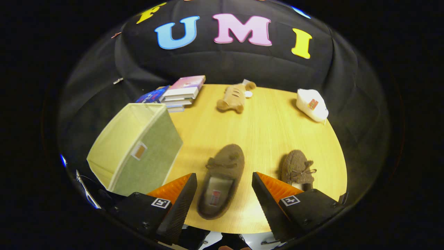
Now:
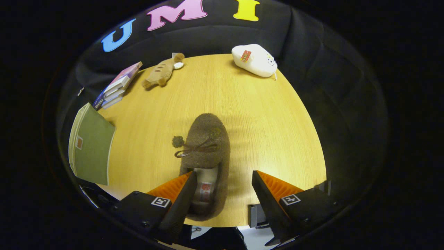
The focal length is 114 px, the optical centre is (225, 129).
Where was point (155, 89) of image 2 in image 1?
[230, 113]
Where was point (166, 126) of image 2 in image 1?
[257, 153]
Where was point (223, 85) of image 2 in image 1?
[293, 125]
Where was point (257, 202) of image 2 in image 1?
hidden
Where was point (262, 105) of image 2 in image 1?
[319, 145]
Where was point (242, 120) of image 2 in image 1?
[311, 155]
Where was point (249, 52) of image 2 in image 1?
[316, 102]
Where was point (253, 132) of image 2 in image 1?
[316, 164]
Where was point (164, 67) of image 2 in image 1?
[241, 94]
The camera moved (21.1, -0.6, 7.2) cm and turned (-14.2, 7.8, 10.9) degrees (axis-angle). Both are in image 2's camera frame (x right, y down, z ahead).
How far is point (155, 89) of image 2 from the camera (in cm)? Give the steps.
Match in image 1: (230, 113)
Lens distortion: too large to triangulate
Depth by eye: about 37.1 cm
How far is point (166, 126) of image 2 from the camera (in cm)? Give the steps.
Match in image 1: (257, 153)
Lens distortion: too large to triangulate
Depth by eye: about 27.2 cm
